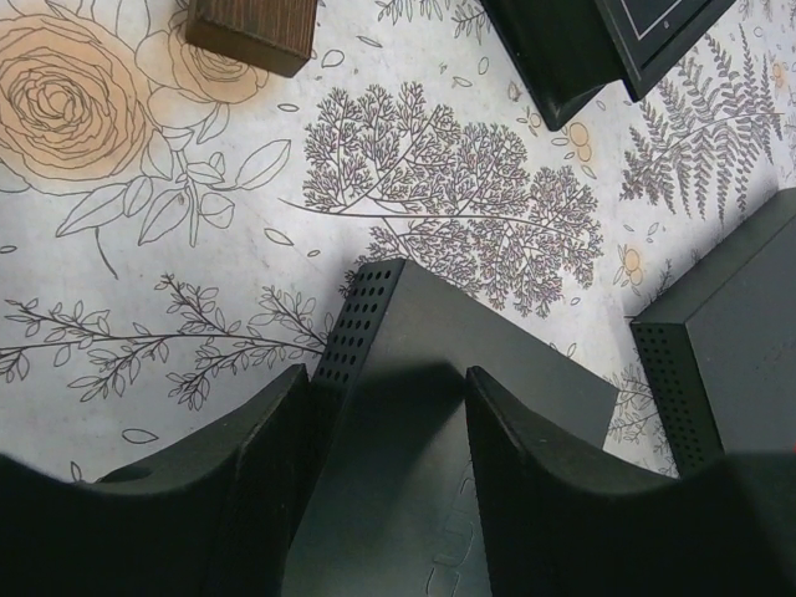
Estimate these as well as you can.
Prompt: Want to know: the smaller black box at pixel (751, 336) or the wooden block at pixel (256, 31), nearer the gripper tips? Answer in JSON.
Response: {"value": "wooden block"}

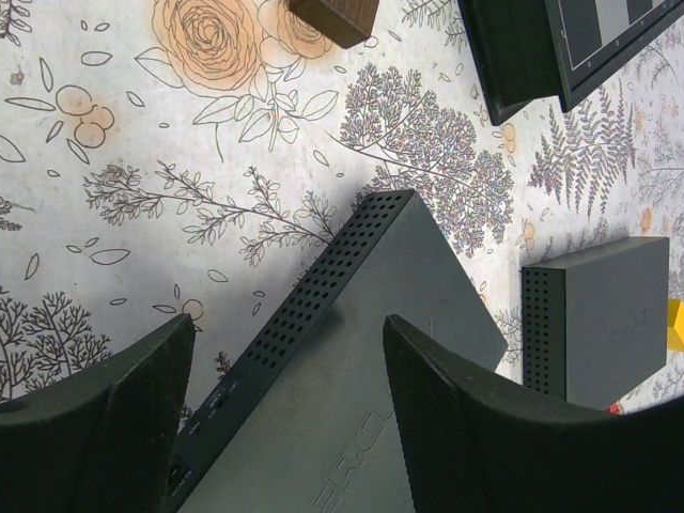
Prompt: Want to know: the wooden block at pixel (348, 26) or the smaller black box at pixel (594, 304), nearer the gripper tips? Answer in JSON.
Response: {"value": "wooden block"}

